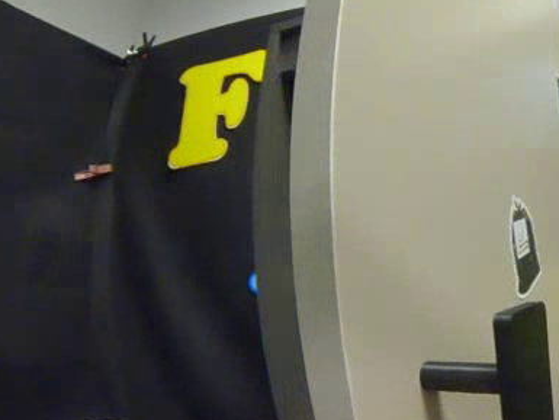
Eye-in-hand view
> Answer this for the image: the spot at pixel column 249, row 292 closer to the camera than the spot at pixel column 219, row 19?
Yes
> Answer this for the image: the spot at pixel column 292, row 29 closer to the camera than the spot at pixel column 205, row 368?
Yes
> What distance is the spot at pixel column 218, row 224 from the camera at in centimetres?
102.7 cm.
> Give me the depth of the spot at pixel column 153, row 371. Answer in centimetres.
That's 99.7 cm.
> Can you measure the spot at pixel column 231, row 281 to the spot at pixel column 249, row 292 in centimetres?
Approximately 4.9 cm.
